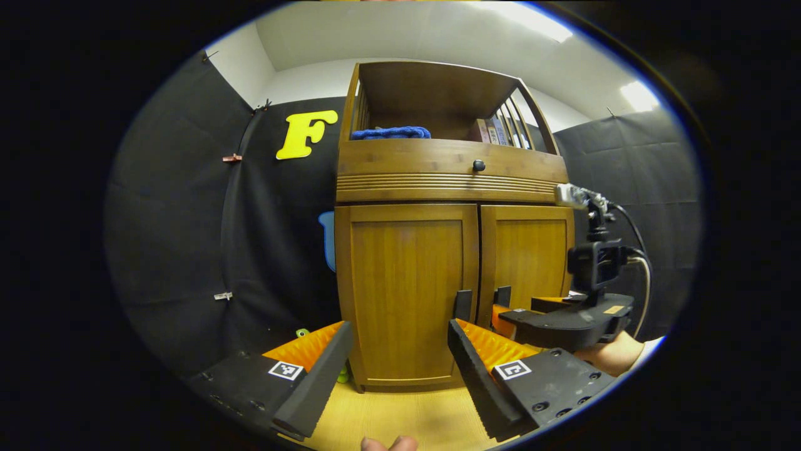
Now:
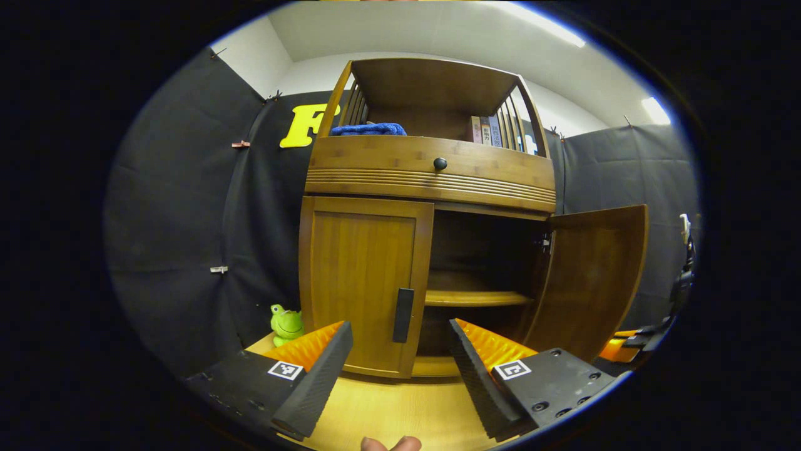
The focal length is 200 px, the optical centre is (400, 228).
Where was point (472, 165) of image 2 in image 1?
[503, 165]
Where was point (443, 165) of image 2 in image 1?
[481, 167]
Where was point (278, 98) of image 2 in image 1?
[268, 108]
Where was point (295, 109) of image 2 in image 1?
[289, 118]
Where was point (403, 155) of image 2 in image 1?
[440, 158]
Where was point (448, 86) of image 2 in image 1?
[450, 93]
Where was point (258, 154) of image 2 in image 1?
[252, 168]
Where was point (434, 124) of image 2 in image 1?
[436, 130]
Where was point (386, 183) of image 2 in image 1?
[429, 186]
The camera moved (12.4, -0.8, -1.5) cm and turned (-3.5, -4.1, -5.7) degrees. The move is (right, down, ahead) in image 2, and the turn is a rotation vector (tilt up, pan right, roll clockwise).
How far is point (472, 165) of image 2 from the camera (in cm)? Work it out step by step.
Same point in image 1: (503, 165)
Lens distortion: too large to triangulate
Estimated depth: about 37.7 cm
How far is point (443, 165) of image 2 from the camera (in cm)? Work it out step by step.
Same point in image 1: (481, 167)
Lens distortion: too large to triangulate
Estimated depth: about 37.1 cm
